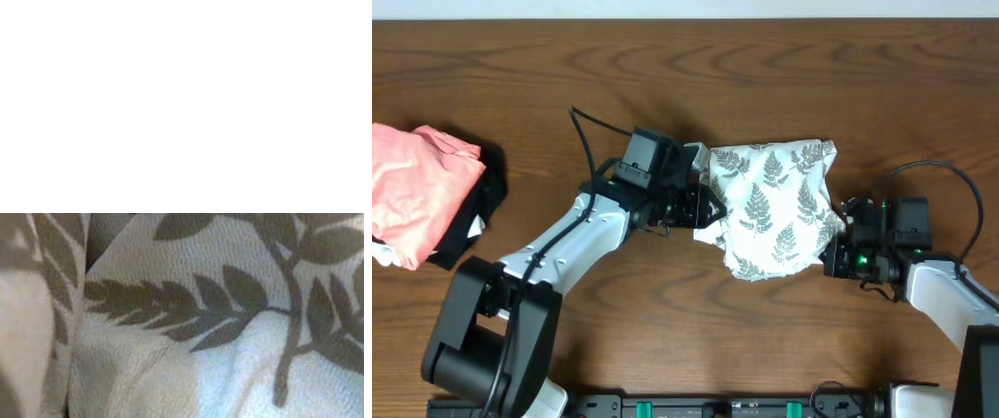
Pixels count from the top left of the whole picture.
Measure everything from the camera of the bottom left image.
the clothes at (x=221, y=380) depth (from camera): 8 cm
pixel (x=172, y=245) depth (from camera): 9 cm
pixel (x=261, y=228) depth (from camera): 8 cm
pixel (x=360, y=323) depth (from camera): 8 cm
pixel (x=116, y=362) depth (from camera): 9 cm
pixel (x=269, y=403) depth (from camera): 7 cm
